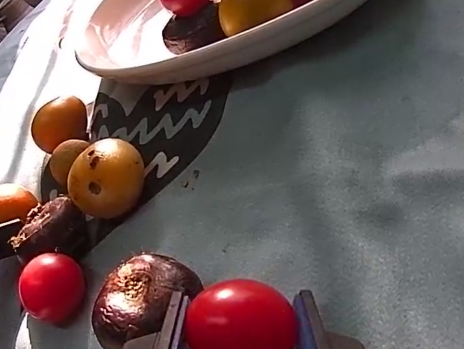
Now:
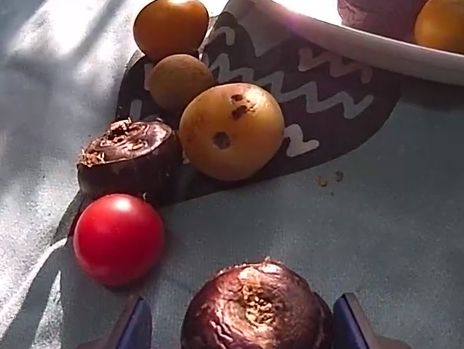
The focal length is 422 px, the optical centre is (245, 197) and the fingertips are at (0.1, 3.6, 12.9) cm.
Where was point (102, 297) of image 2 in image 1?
[58, 334]
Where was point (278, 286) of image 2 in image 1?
[144, 267]
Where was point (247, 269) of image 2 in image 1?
[124, 265]
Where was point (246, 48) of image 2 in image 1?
[119, 113]
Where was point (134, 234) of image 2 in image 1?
[56, 278]
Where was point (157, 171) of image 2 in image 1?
[62, 229]
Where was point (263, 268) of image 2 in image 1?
[134, 260]
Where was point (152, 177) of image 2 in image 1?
[59, 235]
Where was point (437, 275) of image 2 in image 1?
[286, 210]
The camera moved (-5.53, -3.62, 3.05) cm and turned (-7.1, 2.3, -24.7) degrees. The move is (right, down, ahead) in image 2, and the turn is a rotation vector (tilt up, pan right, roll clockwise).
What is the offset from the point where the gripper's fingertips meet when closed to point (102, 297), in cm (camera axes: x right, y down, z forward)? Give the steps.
Match in image 1: (58, 334)
Lens distortion: significant, but it mostly cancels in the depth
With the camera's turn undone = (58, 334) rotated by (7.1, -2.3, 24.7) degrees = (12, 189)
Parallax in y = 189 - 297 = -108 px
Pixels from centre = 189 - 197 = -8 px
Depth = (focal length · move down - pixels from centre · move ahead) / parallax = (422 · (-3.62) - (-8) · 3.05) / (-108) = (-1527.64 - (-24.4)) / (-108) = -1503.24 / (-108) = 13.9 cm
Right of the camera ≈ -5.0 cm
Down from the camera ≈ 3.5 cm
From the fingertips = (right, down, depth) - fingertips = (-5.0, 3.5, 13.9) - (0.1, 3.6, 12.9) = (-5.1, -0.1, 1.0) cm
Between the fingers? no
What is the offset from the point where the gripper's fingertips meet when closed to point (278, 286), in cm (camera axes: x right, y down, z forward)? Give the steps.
Match in image 1: (144, 267)
Lens distortion: small
With the camera's turn undone = (144, 267) rotated by (7.1, -2.3, 24.7) degrees = (118, 164)
Parallax in x = 118 - 278 = -160 px
Pixels from centre = 118 - 245 = -127 px
Depth = (focal length · move right - pixels from centre · move ahead) / parallax = (422 · (-5.53) - (-127) · 3.05) / (-160) = (-2333.66 - (-387.35)) / (-160) = -1946.31 / (-160) = 12.2 cm
Right of the camera = (x - centre x) · depth / focal length = (278 - 245) · 12.2 / 422 = 1.0 cm
Down from the camera = (y - centre y) · depth / focal length = (286 - 197) · 12.2 / 422 = 2.6 cm
From the fingertips = (right, down, depth) - fingertips = (1.0, 2.6, 12.2) - (0.1, 3.6, 12.9) = (0.9, -1.0, -0.7) cm
Between the fingers? maybe
